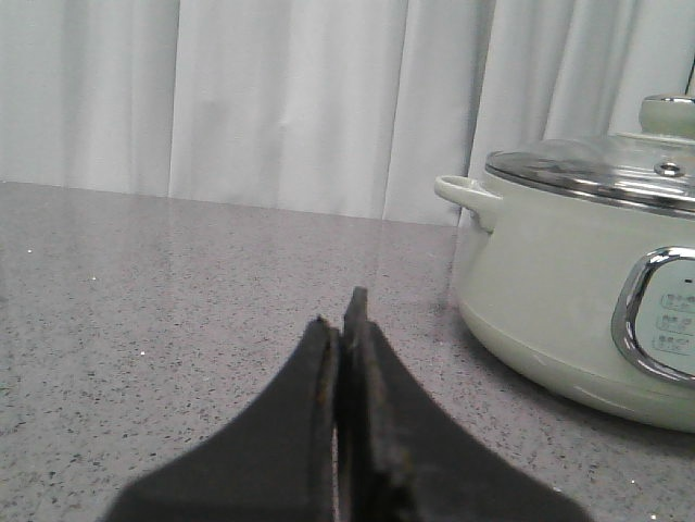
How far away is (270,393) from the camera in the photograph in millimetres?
86

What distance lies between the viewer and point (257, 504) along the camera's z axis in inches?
2.12

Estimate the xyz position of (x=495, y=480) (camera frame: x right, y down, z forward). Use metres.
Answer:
(0.017, 0.028, 0.062)

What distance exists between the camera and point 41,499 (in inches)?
8.72

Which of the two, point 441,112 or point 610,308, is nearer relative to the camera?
point 610,308

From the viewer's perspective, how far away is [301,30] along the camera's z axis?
0.722m

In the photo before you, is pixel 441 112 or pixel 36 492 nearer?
pixel 36 492

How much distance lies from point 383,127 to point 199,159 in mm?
269

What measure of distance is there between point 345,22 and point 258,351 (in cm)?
51.3

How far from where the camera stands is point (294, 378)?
0.093 m

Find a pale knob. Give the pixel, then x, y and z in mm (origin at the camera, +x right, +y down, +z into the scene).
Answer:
[669,112], at (209, -81, 350)

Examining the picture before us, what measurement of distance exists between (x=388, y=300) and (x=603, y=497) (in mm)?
248

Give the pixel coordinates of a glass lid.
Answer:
(602, 162)

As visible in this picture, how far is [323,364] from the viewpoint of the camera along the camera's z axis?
0.103 meters

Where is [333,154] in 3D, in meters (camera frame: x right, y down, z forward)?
(-0.021, -0.119, 0.773)

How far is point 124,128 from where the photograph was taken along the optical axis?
75.4cm

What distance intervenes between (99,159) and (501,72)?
577 millimetres

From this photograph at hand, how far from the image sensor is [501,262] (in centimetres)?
34.5

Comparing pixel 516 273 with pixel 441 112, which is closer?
pixel 516 273
